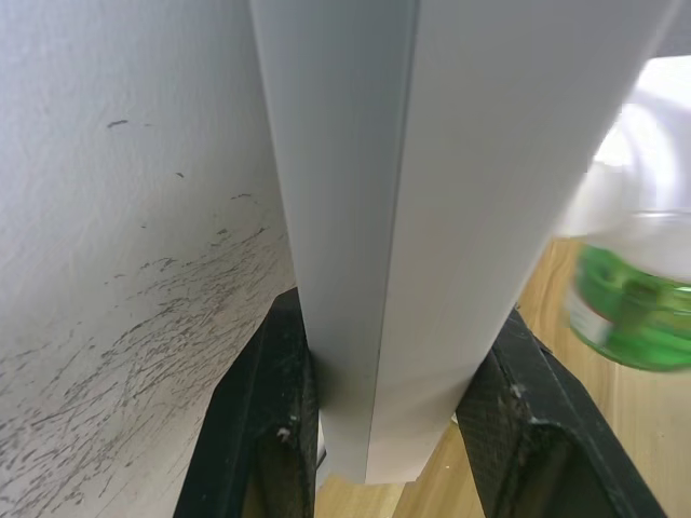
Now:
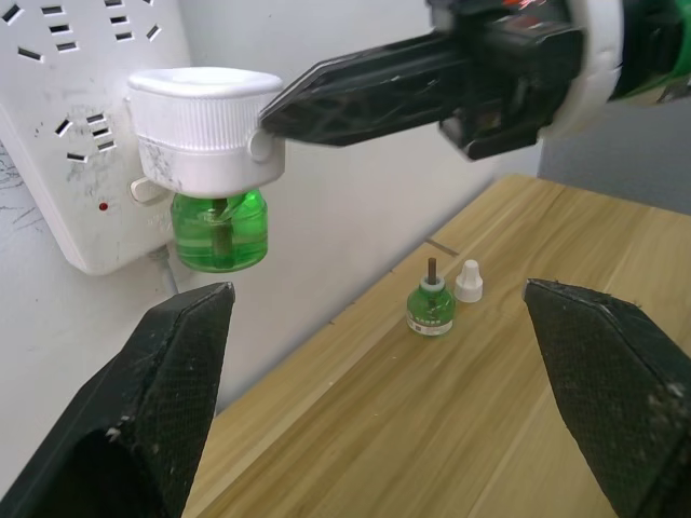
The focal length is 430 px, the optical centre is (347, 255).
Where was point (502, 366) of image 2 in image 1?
hidden
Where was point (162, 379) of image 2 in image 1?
on the gripper
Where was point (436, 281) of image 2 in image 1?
hidden
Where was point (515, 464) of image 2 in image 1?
out of view
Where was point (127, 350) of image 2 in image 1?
on the gripper
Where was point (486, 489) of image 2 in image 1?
out of view
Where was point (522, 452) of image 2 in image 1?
out of view
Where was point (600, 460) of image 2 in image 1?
on the gripper
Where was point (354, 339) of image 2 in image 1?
hidden
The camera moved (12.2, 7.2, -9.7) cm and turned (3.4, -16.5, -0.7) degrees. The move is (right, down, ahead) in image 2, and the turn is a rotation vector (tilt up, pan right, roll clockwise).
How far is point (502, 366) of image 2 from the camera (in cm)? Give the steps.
In image 1: hidden, so can't triangulate
Estimated depth: about 38.3 cm
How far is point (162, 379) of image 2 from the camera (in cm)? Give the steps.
In image 1: it moves with the camera, so can't triangulate
Estimated depth: about 6.4 cm
